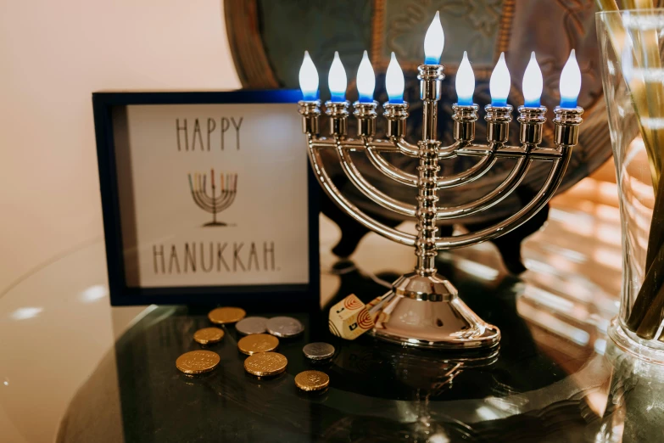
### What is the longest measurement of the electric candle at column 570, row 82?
Approximately 4.9 cm.

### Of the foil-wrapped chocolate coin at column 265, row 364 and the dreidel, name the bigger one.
The dreidel.

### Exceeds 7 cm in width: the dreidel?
No.

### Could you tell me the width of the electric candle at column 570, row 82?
Approximately 1.6 cm.

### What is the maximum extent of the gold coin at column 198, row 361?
Approximately 3.8 cm.

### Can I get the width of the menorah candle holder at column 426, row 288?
Approximately 25.7 cm.

